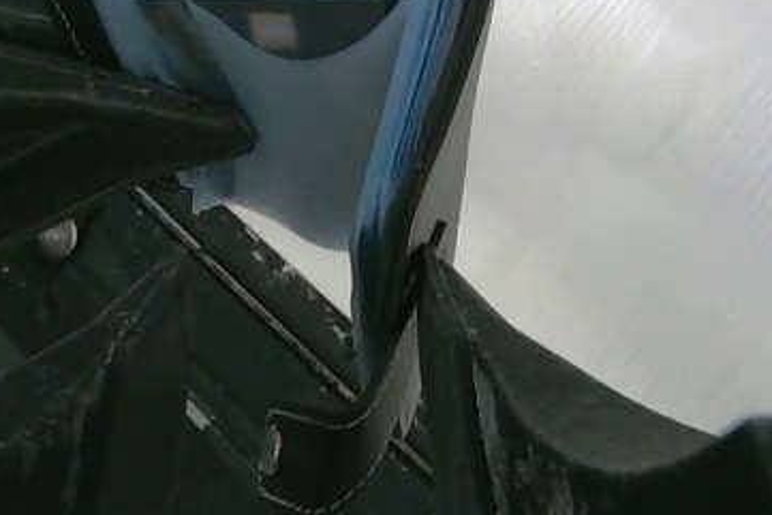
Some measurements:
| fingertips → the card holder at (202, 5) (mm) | 56 |
